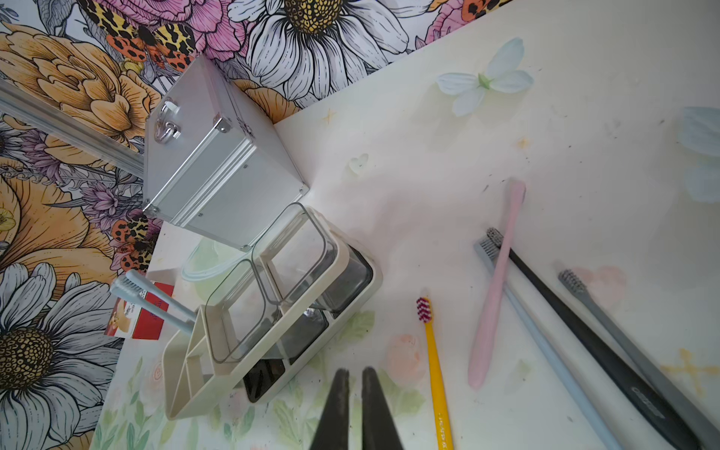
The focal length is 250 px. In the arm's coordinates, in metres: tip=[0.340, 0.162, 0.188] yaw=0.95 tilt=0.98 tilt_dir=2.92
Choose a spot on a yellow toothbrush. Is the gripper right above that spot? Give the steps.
Yellow toothbrush: pixel (436, 370)
Going straight down, the gripper lands at: (450, 362)
Error right in the image ~ -0.013 m
Error up in the image ~ -0.007 m
Image right, in the arm's axes = (cos(yaw), sin(yaw)) = (cos(0.95), sin(0.95)) = (0.582, 0.813)
Image up, in the arm's axes = (-sin(yaw), cos(yaw)) = (-0.813, 0.582)
Move = error right * image right + error up * image up = -0.013 * (0.582, 0.813) + (-0.007) * (-0.813, 0.582) = (-0.002, -0.015) m
Goal = tip + move = (0.340, 0.162) + (-0.002, -0.015) = (0.338, 0.147) m
Distance to move = sqrt((-0.002)**2 + (-0.015)**2) = 0.015 m
Lined up (within 0.02 m)? 0.015 < 0.02, so yes
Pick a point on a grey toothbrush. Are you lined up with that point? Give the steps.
Grey toothbrush: pixel (623, 342)
Going straight down, the gripper lands at: (450, 362)
Error right in the image ~ 0.127 m
Error up in the image ~ 0.016 m
Image right, in the arm's axes = (cos(yaw), sin(yaw)) = (cos(0.95), sin(0.95)) = (0.582, 0.813)
Image up, in the arm's axes = (-sin(yaw), cos(yaw)) = (-0.813, 0.582)
Move = error right * image right + error up * image up = 0.127 * (0.582, 0.813) + 0.016 * (-0.813, 0.582) = (0.061, 0.113) m
Goal = tip + move = (0.340, 0.162) + (0.061, 0.113) = (0.401, 0.275) m
Distance to move = sqrt(0.061**2 + 0.113**2) = 0.128 m
Lined up (within 0.02 m)? 0.128 >= 0.02, so no
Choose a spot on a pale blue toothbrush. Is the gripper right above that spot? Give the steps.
Pale blue toothbrush: pixel (544, 350)
Going straight down, the gripper lands at: (450, 362)
Error right in the image ~ 0.077 m
Error up in the image ~ 0.009 m
Image right, in the arm's axes = (cos(yaw), sin(yaw)) = (cos(0.95), sin(0.95)) = (0.582, 0.813)
Image up, in the arm's axes = (-sin(yaw), cos(yaw)) = (-0.813, 0.582)
Move = error right * image right + error up * image up = 0.077 * (0.582, 0.813) + 0.009 * (-0.813, 0.582) = (0.037, 0.068) m
Goal = tip + move = (0.340, 0.162) + (0.037, 0.068) = (0.377, 0.230) m
Distance to move = sqrt(0.037**2 + 0.068**2) = 0.077 m
Lined up (within 0.02 m)? 0.077 >= 0.02, so no
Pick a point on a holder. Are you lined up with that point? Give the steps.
Holder: pixel (183, 374)
Going straight down, the gripper lands at: (450, 362)
Error right in the image ~ -0.236 m
Error up in the image ~ -0.014 m
Image right, in the arm's axes = (cos(yaw), sin(yaw)) = (cos(0.95), sin(0.95)) = (0.582, 0.813)
Image up, in the arm's axes = (-sin(yaw), cos(yaw)) = (-0.813, 0.582)
Move = error right * image right + error up * image up = -0.236 * (0.582, 0.813) + (-0.014) * (-0.813, 0.582) = (-0.126, -0.200) m
Goal = tip + move = (0.340, 0.162) + (-0.126, -0.200) = (0.214, -0.038) m
Distance to move = sqrt((-0.126)**2 + (-0.200)**2) = 0.236 m
Lined up (within 0.02 m)? 0.236 >= 0.02, so no
